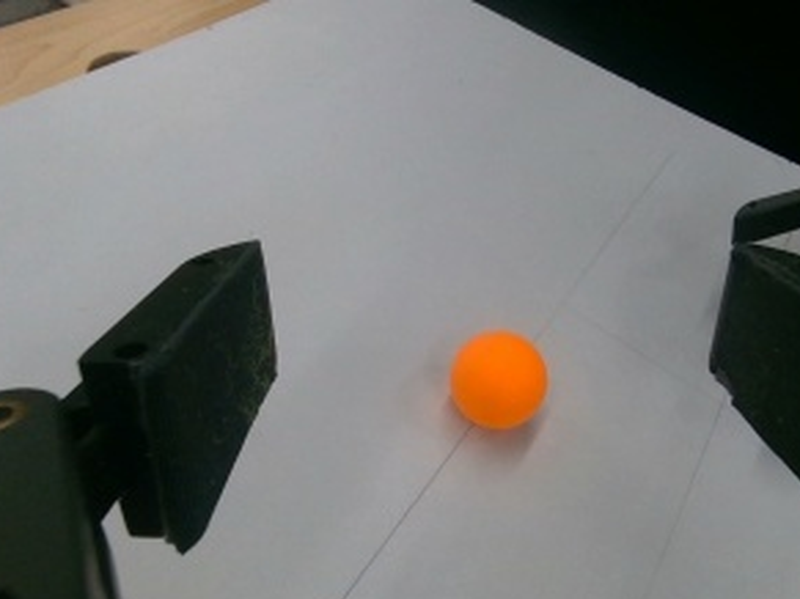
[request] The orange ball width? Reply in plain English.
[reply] Width-wise, the orange ball comes in at 1.5 inches.
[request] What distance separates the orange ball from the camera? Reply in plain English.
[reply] The range from the camera to the orange ball is 9.1 inches.
